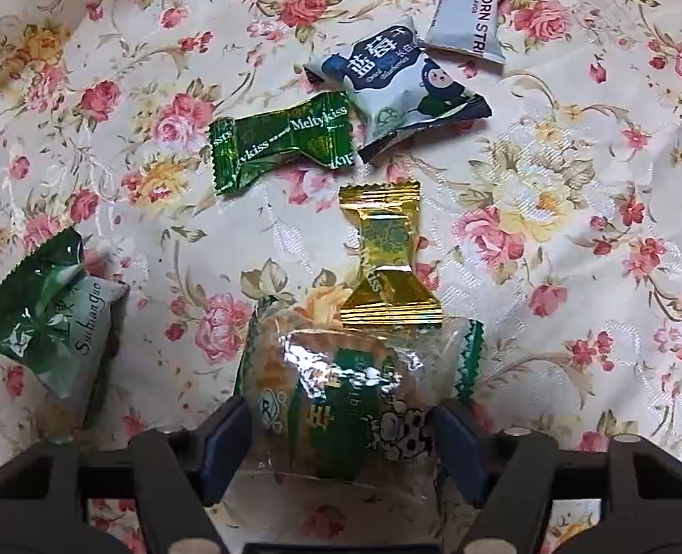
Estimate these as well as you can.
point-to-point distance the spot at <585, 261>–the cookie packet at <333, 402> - 108 mm
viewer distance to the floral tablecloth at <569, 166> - 180 mm
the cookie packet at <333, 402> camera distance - 138 mm
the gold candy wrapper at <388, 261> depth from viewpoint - 170 mm
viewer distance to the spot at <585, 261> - 172 mm
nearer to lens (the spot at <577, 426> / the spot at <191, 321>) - The spot at <577, 426>
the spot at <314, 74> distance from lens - 196 mm
